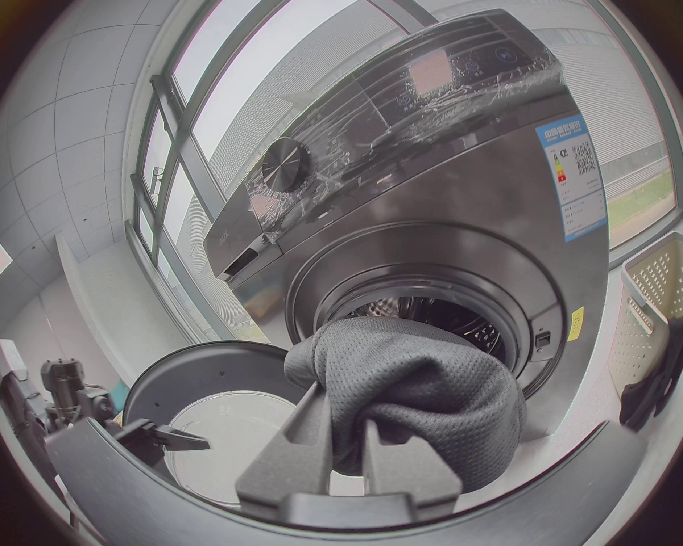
Question: How far does the camera sit from point x=307, y=171?
Options: 29.5 centimetres | 18.0 centimetres | 48.6 centimetres | 79.9 centimetres
Answer: 18.0 centimetres

Question: Checking: how far is point x=501, y=156 from my camera right now?
Options: 21.9 centimetres | 11.1 centimetres | 43.4 centimetres | 85.7 centimetres
Answer: 11.1 centimetres

Question: Which of these is closer to the viewer: point x=206, y=197 or point x=216, y=318?
Options: point x=216, y=318 | point x=206, y=197
Answer: point x=206, y=197

